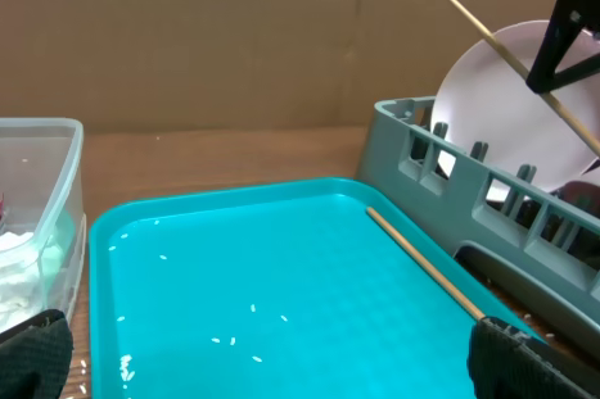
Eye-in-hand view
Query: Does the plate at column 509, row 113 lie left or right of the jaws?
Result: right
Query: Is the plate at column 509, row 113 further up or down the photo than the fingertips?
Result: up
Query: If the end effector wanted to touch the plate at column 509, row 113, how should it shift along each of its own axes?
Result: right by 25.2 centimetres, down by 5.3 centimetres, forward by 36.1 centimetres
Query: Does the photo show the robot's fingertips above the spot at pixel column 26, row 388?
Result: yes
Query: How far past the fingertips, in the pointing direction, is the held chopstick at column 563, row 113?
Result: 25.4 centimetres
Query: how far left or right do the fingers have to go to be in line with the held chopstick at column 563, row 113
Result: right by 23.4 centimetres
